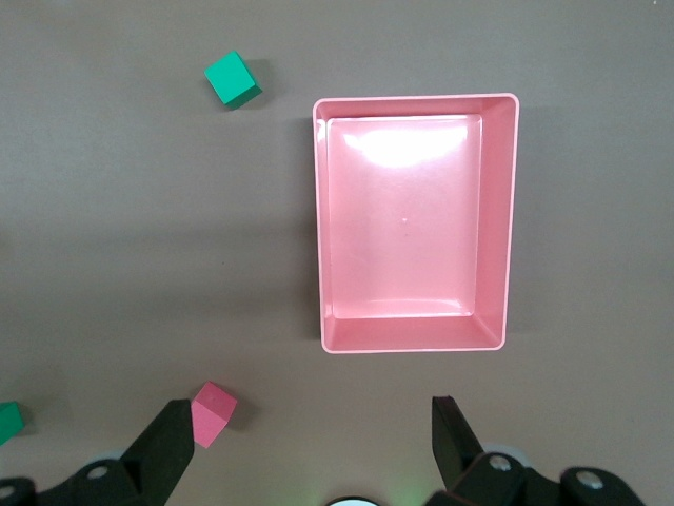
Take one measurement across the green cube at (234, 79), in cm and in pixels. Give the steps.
Actual span ≈ 5.0 cm
Endpoints: (216, 91), (249, 70)
Apparent span = sqrt((249 - 216)^2 + (91 - 70)^2) = 39 px
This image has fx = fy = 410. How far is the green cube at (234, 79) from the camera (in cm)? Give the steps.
Distance from the camera = focal length * actual span / apparent span = 410 * 5.0 / 39 = 52.6 cm
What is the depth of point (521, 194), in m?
0.590
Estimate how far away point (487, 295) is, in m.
0.576
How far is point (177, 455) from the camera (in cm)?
13.5
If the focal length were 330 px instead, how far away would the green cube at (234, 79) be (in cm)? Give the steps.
Distance from the camera = focal length * actual span / apparent span = 330 * 5.0 / 39 = 42.3 cm
